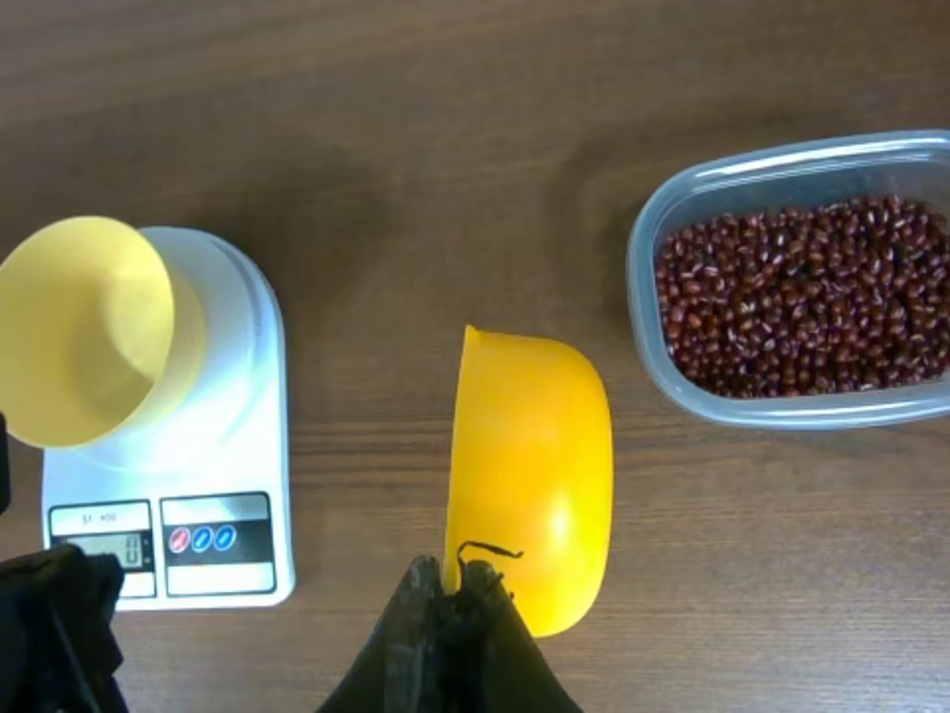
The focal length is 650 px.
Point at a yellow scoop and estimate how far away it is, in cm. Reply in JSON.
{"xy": [531, 458], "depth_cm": 10.9}
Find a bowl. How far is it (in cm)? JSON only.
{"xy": [945, 169], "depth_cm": 27.5}
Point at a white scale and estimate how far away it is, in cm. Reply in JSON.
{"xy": [161, 496], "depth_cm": 36.4}
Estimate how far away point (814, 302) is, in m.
0.29
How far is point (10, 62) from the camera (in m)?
0.48
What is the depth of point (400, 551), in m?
0.35
